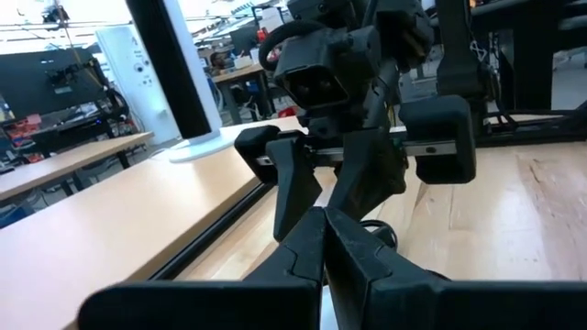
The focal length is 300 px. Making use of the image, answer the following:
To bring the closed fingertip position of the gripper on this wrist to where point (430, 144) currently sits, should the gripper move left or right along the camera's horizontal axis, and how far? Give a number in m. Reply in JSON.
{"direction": "right", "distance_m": 0.076}

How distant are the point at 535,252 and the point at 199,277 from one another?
1.277 feet

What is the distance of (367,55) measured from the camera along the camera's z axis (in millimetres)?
190

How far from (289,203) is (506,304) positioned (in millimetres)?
177

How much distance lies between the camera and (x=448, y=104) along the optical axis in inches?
6.93

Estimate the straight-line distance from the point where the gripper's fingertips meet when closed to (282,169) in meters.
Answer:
0.120

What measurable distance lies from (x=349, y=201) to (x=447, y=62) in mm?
415

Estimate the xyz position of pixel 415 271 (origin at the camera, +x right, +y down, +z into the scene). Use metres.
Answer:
(0.025, 0.022, 0.061)

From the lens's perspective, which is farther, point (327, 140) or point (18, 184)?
point (18, 184)

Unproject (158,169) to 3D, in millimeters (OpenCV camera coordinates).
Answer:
(-475, 4, 1021)

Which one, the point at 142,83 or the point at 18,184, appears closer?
the point at 18,184

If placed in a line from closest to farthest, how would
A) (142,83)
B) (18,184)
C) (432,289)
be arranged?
(432,289), (18,184), (142,83)

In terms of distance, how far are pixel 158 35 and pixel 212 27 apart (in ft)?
11.871

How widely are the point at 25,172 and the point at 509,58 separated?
2.180 meters

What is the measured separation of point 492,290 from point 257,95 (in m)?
3.513

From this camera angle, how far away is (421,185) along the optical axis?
1.542ft

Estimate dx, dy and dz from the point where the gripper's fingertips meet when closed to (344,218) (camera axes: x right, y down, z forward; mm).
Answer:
(5, -3, -16)

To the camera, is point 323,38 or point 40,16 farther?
point 40,16

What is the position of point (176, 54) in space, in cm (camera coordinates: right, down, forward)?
(-38.5, -36.5, 95.1)

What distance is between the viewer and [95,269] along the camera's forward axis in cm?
48.8

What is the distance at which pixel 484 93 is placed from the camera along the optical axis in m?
0.491

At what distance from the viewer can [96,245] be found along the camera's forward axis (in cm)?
57.6

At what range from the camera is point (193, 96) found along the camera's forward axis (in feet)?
3.318

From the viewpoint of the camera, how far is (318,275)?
6.0 cm

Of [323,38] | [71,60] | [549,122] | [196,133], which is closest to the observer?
[323,38]

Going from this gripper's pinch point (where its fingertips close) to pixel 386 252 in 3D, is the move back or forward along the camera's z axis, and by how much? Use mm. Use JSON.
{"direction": "back", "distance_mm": 40}

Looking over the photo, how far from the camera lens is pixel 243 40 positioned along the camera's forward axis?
3078mm
